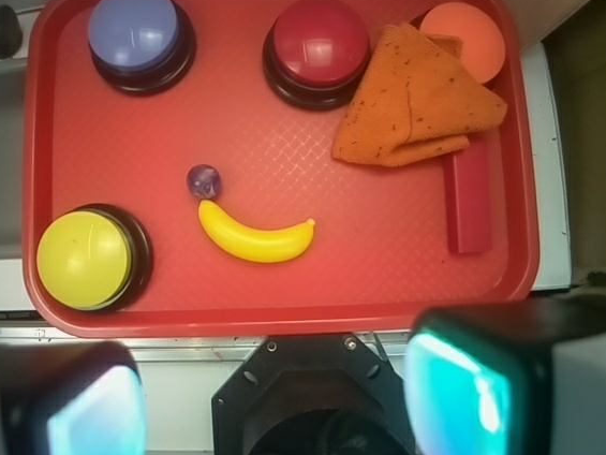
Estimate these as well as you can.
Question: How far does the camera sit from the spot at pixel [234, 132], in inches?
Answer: 11.0 in

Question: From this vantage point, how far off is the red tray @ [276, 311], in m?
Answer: 0.270 m

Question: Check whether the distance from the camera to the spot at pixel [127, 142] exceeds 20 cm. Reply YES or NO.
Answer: YES

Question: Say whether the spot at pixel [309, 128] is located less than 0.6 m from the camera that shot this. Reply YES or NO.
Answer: YES

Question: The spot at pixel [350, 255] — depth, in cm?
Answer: 28.1 cm

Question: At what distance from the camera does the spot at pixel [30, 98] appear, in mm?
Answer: 256 mm

